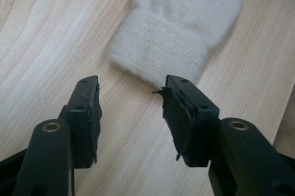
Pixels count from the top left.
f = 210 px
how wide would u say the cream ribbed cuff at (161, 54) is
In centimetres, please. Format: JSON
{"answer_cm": 7.2}
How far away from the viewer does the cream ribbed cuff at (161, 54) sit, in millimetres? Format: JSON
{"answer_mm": 159}
